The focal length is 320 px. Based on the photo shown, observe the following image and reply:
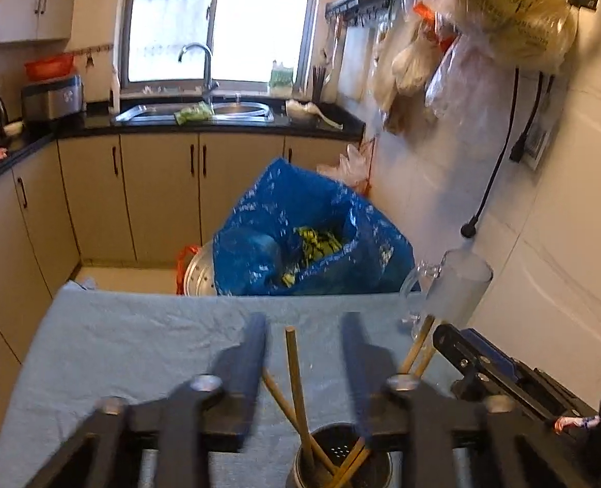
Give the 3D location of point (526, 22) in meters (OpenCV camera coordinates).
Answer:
(0.329, -0.322, 0.287)

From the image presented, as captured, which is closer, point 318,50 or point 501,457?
point 501,457

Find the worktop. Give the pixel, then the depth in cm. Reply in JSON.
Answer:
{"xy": [111, 350], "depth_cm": 36.5}

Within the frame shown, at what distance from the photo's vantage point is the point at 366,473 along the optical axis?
225mm

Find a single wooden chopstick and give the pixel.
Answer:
(294, 386)

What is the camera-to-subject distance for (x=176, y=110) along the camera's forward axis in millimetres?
1378

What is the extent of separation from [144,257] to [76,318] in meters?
1.214

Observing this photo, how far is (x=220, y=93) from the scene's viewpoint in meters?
1.603

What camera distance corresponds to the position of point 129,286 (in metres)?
1.408

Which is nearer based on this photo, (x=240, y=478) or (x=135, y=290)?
(x=240, y=478)

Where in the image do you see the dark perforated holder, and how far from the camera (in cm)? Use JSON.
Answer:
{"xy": [373, 478], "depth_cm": 21.4}

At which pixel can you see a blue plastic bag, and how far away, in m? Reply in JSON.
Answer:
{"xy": [307, 236], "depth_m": 0.809}

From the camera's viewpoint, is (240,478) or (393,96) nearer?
(240,478)

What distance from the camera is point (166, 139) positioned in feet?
3.943

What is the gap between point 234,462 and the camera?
0.911 ft

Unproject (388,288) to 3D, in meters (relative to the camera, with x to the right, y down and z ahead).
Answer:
(0.194, 0.100, 0.681)

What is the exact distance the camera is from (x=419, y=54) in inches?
26.46

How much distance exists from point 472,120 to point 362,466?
60.5 centimetres

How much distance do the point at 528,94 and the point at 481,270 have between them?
1.184ft

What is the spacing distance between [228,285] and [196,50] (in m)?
1.595

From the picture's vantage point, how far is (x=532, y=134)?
1.437ft

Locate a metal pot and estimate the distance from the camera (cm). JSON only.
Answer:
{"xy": [199, 272], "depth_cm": 81.3}
